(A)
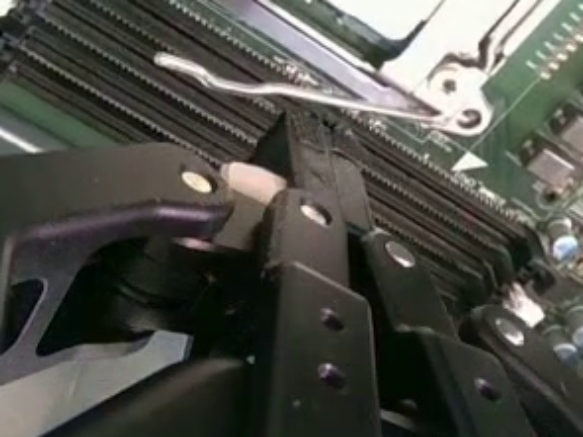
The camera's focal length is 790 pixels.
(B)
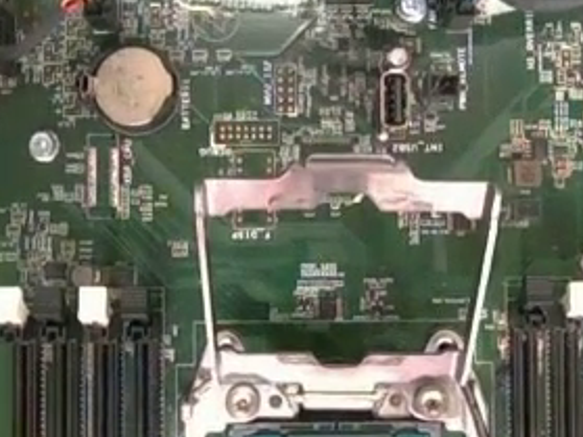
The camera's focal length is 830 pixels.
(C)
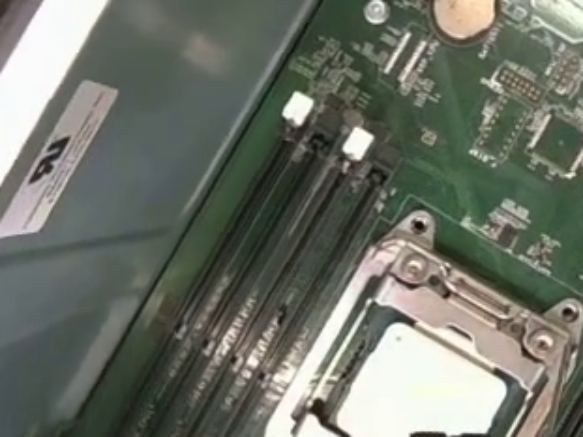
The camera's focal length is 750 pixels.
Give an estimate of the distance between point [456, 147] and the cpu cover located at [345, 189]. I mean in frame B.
My estimate is 31 mm.

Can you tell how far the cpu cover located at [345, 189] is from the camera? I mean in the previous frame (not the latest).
208 mm.

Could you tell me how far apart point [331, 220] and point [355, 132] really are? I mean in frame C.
Around 32 mm.

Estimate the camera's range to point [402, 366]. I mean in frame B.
It's 200 mm away.

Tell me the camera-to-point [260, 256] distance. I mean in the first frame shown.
Close to 109 mm.

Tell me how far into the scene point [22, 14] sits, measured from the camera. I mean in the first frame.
Maybe 168 mm.

